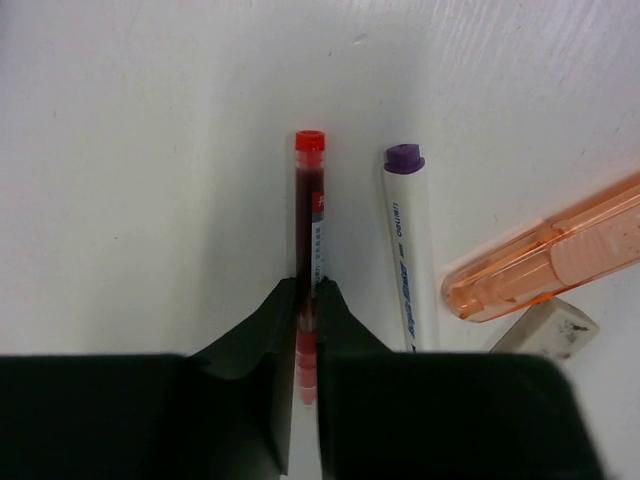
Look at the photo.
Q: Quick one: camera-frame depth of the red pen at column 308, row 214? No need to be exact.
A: about 13 cm
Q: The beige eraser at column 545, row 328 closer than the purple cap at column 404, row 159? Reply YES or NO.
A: NO
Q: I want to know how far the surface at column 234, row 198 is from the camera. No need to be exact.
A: about 13 cm
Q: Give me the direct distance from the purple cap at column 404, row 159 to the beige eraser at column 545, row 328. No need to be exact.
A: about 9 cm
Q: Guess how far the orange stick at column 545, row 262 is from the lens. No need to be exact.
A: about 13 cm
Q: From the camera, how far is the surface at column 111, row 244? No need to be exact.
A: about 14 cm
